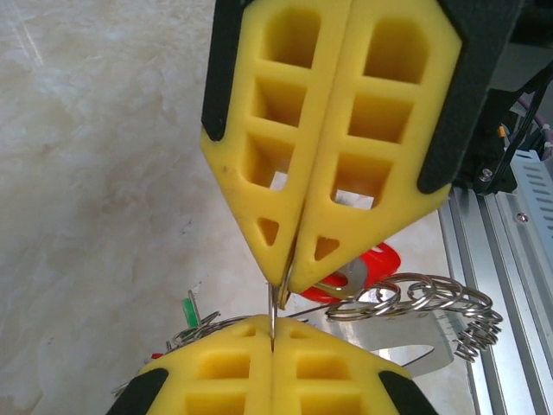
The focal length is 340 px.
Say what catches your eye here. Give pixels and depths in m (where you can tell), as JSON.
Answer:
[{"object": "tabletop", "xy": [104, 173], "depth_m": 0.293}, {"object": "keyring", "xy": [415, 303]}, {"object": "red key", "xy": [373, 262]}, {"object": "green key", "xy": [191, 309], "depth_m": 0.234}]

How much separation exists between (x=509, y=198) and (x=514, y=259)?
7.2 centimetres

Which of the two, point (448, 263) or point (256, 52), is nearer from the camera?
point (256, 52)

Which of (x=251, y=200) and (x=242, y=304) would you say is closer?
(x=251, y=200)

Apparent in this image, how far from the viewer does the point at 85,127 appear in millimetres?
322

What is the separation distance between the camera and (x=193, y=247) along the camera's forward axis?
262mm

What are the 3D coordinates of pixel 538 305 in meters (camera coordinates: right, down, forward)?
(0.212, 0.075, 0.266)

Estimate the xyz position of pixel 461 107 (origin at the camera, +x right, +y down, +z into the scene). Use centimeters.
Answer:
(3.2, -1.7, 5.7)

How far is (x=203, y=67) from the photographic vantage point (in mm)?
399

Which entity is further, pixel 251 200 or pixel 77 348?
pixel 77 348

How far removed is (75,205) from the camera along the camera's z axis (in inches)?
10.69

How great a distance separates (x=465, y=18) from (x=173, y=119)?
0.321 m

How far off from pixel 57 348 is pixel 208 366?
0.191 meters

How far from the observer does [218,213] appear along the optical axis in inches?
11.15

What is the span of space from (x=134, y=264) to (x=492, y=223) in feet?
1.019

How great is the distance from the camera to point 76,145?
0.308m

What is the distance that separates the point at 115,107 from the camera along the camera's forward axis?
34.3 centimetres

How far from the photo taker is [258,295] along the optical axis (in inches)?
9.69
